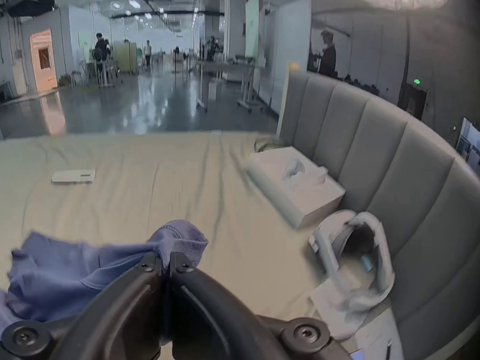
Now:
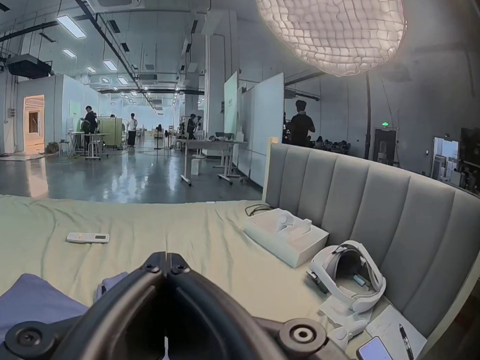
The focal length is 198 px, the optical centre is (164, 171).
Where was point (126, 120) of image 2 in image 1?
[141, 45]
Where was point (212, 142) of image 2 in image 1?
[231, 66]
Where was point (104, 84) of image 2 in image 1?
[115, 9]
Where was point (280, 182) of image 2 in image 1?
[297, 117]
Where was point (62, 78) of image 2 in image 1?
[67, 10]
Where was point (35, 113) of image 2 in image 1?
[44, 49]
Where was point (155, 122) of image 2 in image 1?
[173, 45]
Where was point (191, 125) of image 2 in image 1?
[211, 49]
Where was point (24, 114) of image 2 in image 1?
[32, 52]
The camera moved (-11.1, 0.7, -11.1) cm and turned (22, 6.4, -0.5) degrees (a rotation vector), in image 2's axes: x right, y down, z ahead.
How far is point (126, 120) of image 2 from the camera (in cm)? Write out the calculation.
Same point in image 1: (141, 45)
Lens distortion: too large to triangulate
Depth by eye ≈ 703.0 cm
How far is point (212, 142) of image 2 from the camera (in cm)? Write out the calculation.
Same point in image 1: (231, 66)
Lens distortion: too large to triangulate
Depth by eye ≈ 327.5 cm
